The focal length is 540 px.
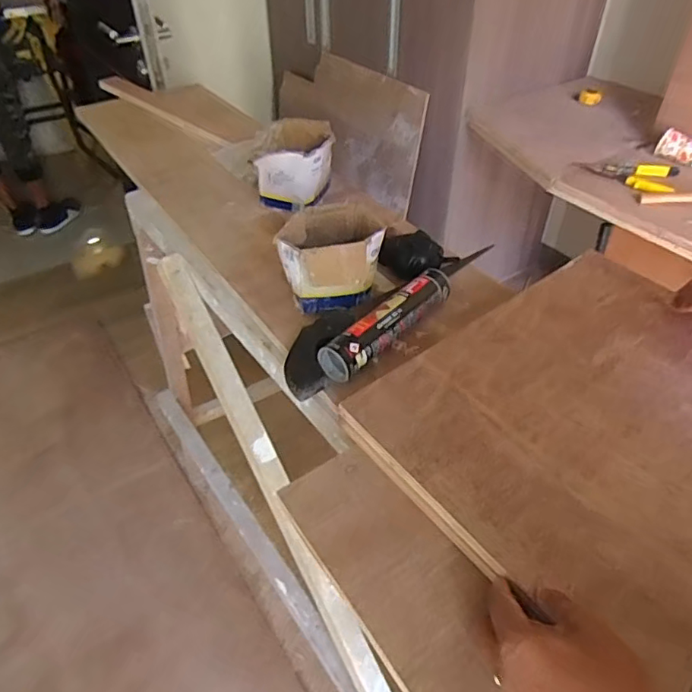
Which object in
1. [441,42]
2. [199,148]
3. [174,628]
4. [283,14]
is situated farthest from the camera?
[283,14]

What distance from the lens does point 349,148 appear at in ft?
6.137

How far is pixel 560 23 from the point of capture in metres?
1.588

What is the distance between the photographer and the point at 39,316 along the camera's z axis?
1830 mm

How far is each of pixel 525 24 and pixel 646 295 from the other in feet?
4.231

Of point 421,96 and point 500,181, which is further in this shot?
point 500,181

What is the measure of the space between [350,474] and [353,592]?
0.117 meters

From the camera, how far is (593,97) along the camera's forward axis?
1.497 m

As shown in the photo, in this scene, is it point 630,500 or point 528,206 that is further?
point 528,206

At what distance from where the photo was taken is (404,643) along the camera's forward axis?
43.7cm

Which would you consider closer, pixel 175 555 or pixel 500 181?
pixel 175 555

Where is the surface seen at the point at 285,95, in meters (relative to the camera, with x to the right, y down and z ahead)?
(-0.234, -0.979, 2.128)

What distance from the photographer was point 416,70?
1841mm

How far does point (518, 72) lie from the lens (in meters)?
1.781

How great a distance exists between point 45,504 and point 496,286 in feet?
4.119

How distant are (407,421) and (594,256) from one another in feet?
1.250

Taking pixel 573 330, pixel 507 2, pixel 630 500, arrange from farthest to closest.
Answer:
pixel 507 2, pixel 573 330, pixel 630 500

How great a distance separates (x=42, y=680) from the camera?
1.106 m

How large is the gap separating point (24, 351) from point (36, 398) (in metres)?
0.202

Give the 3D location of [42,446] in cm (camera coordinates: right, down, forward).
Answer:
(-85.8, 28.3, 154.0)

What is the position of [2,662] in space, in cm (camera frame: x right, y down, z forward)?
(-70.4, 65.0, 112.0)

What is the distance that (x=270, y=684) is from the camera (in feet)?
3.754

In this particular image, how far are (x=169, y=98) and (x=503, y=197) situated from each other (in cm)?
135.5
